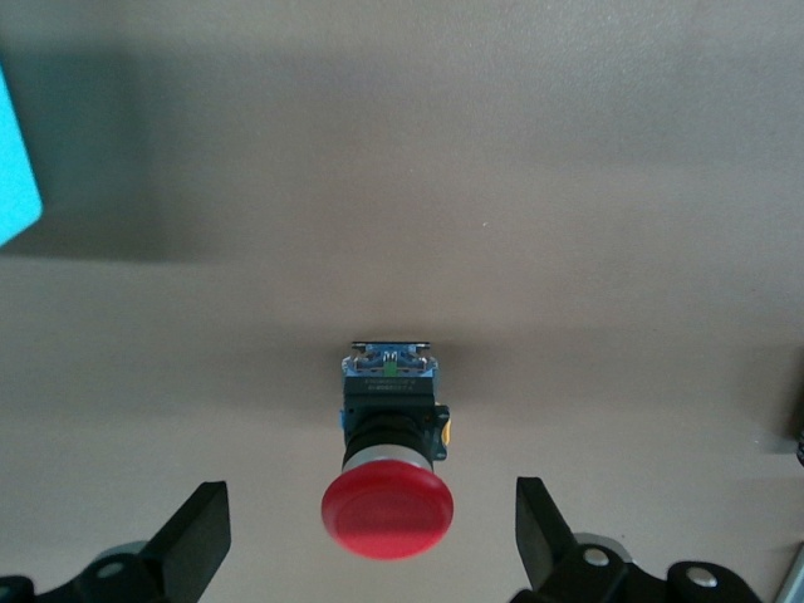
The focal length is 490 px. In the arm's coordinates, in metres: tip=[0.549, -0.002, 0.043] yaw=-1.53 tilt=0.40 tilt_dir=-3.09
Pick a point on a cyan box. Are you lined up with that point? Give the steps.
Cyan box: pixel (14, 176)
Where the gripper would land: (375, 491)
Gap right in the picture ≈ -0.111 m
Gap up in the picture ≈ 0.099 m
Picture right, in the arm's axes = (cos(yaw), sin(yaw)) = (cos(-1.53), sin(-1.53)) = (0.041, -0.999)
Picture up, in the arm's axes = (-sin(yaw), cos(yaw)) = (0.999, 0.041)
Move = gap right × picture right + gap up × picture up = -0.111 × (0.041, -0.999) + 0.099 × (0.999, 0.041) = (0.094, 0.115) m
Target = tip + move = (0.549, -0.002) + (0.094, 0.115) = (0.643, 0.113) m
Distance to move = √(0.094² + 0.115²) = 0.149 m
Lined up (within 0.02 m)? 0.149 ≥ 0.02, so no
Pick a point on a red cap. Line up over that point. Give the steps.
Red cap: pixel (386, 513)
Where the gripper would land: (375, 491)
Gap right in the picture ≈ 0.004 m
Gap up in the picture ≈ 0.004 m
Picture right, in the arm's axes = (cos(yaw), sin(yaw)) = (cos(-1.53), sin(-1.53)) = (0.041, -0.999)
Picture up, in the arm's axes = (-sin(yaw), cos(yaw)) = (0.999, 0.041)
Move = gap right × picture right + gap up × picture up = 0.004 × (0.041, -0.999) + 0.004 × (0.999, 0.041) = (0.004, -0.004) m
Target = tip + move = (0.549, -0.002) + (0.004, -0.004) = (0.553, -0.006) m
Distance to move = √(0.004² + (-0.004)²) = 0.006 m
Already lined up (within 0.02 m)? 0.006 < 0.02, so yes
